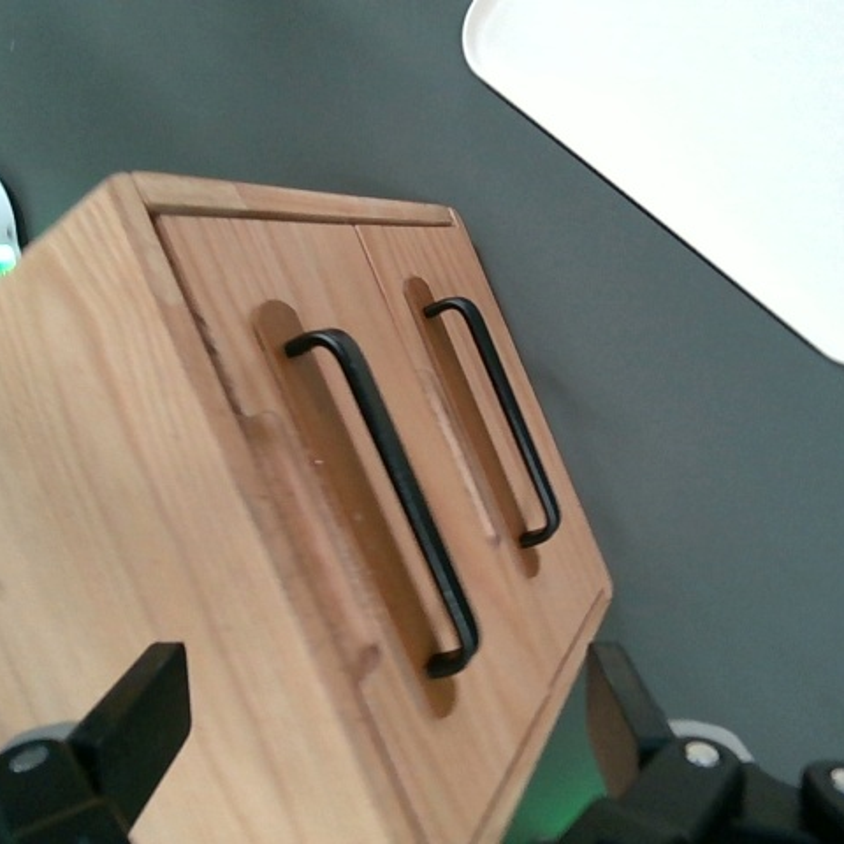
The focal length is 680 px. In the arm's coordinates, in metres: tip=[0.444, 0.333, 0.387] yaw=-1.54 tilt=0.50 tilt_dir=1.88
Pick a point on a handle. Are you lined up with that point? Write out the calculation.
Handle: pixel (334, 341)
Where the gripper would land: (664, 364)
Gap right in the image ≈ -0.097 m
Gap up in the image ≈ 0.050 m
Image right, in the arm's axes = (cos(yaw), sin(yaw)) = (cos(-1.54), sin(-1.54)) = (0.031, -1.000)
Image up, in the arm's axes = (-sin(yaw), cos(yaw)) = (1.000, 0.031)
Move = gap right * image right + gap up * image up = -0.097 * (0.031, -1.000) + 0.050 * (1.000, 0.031) = (0.047, 0.099) m
Target = tip + move = (0.444, 0.333) + (0.047, 0.099) = (0.491, 0.432) m
Distance to move = sqrt(0.047^2 + 0.099^2) = 0.110 m
Lined up (within 0.02 m)? 0.110 >= 0.02, so no
